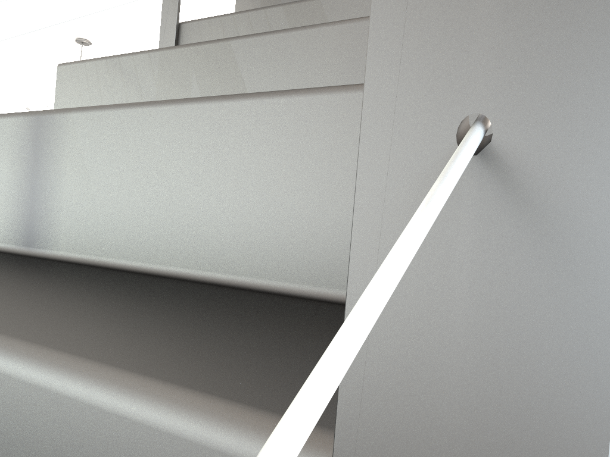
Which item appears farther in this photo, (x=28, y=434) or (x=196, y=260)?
(x=196, y=260)

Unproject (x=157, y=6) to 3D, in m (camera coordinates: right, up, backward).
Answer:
(-0.67, 1.07, -2.39)

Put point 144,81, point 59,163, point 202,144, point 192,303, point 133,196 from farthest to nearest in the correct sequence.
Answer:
point 144,81 → point 59,163 → point 133,196 → point 202,144 → point 192,303

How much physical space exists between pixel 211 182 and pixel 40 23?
2.83m

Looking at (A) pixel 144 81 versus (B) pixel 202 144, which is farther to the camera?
(A) pixel 144 81

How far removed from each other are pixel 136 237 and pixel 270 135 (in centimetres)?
17

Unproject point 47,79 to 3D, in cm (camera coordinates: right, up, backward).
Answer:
(-188, 119, -384)

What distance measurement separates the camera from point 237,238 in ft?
1.46

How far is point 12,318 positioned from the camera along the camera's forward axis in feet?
0.77

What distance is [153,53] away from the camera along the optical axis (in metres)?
0.85

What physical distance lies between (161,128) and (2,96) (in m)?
4.44

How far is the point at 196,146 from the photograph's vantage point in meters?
0.47

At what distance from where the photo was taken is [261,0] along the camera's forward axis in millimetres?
1356

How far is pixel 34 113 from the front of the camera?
1.97ft

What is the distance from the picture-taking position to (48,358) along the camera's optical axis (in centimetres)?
18

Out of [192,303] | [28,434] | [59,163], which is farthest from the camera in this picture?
[59,163]

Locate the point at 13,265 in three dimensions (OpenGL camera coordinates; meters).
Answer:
(-0.26, -0.02, -0.47)

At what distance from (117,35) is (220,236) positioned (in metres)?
2.76

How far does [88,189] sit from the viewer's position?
0.55m

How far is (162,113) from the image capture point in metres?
0.49

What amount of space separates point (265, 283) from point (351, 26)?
0.40 m

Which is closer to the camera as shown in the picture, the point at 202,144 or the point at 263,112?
the point at 263,112
